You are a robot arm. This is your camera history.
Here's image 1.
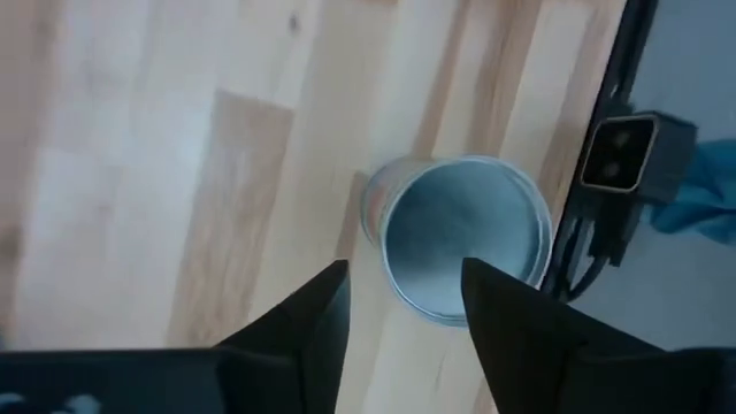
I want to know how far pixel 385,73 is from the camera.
225 millimetres
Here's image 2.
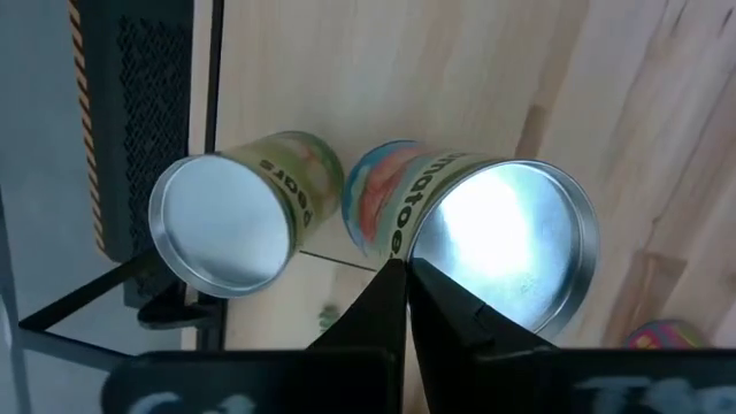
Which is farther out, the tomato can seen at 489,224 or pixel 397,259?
the tomato can seen at 489,224
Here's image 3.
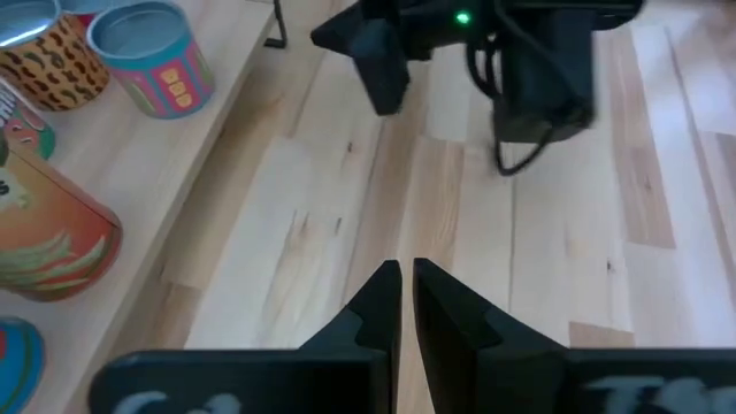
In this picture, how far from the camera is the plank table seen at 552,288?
280 millimetres
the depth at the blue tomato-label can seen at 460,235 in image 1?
158 millimetres
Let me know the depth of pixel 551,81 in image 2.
254 millimetres
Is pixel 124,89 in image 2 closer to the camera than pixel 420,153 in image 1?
no
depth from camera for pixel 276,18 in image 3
369 millimetres
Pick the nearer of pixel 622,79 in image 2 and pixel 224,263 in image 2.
pixel 224,263 in image 2
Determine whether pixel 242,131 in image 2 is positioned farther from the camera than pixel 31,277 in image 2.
no
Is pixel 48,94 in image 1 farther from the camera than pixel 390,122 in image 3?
no
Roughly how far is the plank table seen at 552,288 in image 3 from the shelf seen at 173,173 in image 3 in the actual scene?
293 millimetres
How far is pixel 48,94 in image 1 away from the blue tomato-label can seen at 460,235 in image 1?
236 millimetres
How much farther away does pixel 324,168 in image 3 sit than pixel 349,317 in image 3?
256 millimetres
